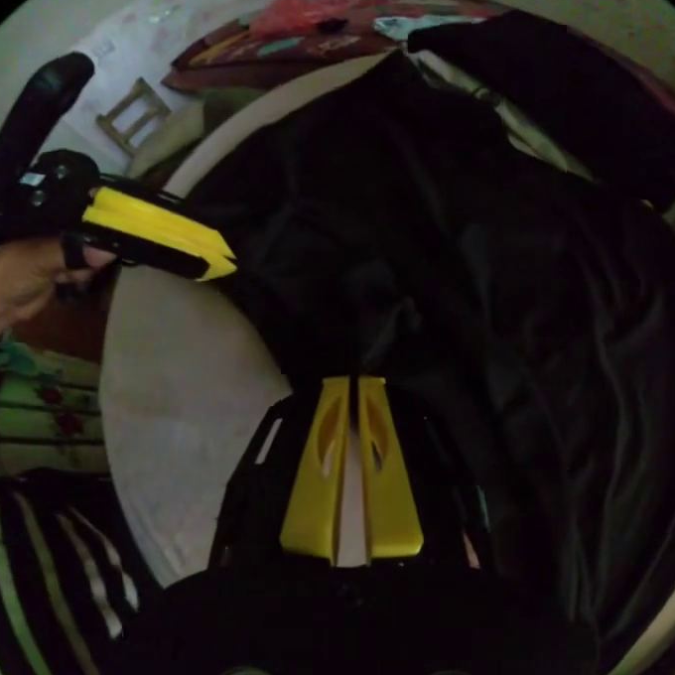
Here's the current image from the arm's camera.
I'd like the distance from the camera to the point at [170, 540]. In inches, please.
7.3
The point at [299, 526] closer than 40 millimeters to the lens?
no
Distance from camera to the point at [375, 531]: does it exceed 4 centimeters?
yes
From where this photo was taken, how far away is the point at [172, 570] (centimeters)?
17.6
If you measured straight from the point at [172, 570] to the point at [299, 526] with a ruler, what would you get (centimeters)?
25.3
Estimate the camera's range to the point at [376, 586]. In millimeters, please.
39
